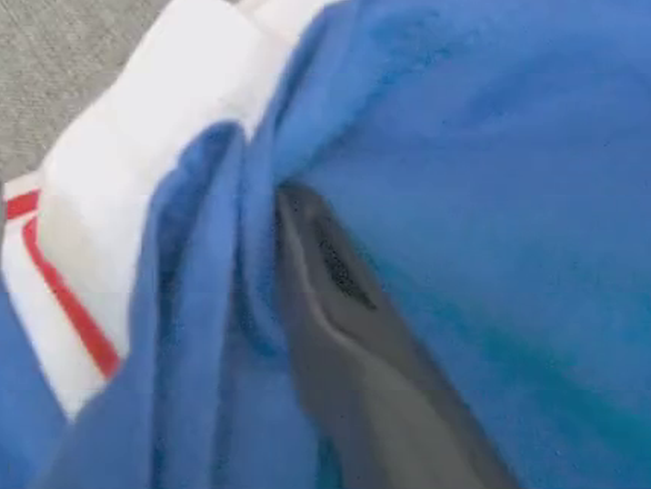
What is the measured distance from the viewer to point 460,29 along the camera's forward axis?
118 millimetres

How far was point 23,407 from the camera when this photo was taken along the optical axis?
0.129 metres

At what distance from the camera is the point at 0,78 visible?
0.145 meters

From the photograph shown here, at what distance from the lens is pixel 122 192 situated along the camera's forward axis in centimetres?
13.1

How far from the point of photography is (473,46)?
119 mm

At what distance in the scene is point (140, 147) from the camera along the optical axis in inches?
5.19

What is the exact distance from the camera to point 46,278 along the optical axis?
0.428ft

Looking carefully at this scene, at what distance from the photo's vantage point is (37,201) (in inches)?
5.30
